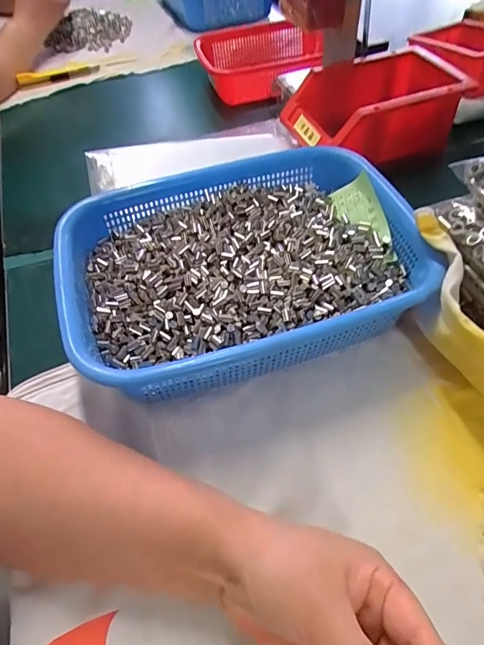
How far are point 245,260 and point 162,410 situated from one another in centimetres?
13.9

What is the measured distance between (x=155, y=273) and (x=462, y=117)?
44.2 cm

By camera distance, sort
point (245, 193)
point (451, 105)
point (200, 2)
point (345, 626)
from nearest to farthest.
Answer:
point (345, 626), point (245, 193), point (451, 105), point (200, 2)

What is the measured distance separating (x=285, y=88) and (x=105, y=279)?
350 millimetres

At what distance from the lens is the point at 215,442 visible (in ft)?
1.04

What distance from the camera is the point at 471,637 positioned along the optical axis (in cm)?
24.5

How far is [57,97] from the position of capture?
27.76 inches

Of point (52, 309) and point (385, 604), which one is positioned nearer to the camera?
point (385, 604)

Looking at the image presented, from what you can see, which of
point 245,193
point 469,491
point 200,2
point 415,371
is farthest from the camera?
point 200,2

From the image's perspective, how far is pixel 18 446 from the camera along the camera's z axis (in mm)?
251

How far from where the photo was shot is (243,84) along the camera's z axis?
61.2 cm

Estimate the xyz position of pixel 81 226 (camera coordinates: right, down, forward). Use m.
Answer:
(-0.140, -0.083, 0.378)

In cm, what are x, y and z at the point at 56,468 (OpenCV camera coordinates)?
(-10.5, 8.3, 24.6)

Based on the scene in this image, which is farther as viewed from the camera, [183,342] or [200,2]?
[200,2]

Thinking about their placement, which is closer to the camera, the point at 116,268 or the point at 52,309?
the point at 116,268

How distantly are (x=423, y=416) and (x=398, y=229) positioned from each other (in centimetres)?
15.6

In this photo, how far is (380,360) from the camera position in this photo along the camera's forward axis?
346 millimetres

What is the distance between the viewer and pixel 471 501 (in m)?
0.29

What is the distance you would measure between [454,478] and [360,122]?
343 mm

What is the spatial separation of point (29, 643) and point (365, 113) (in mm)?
503

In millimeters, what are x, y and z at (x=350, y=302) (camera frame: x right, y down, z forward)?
(83, -16, 332)

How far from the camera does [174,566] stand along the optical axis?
0.24 metres

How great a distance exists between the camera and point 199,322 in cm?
33.1
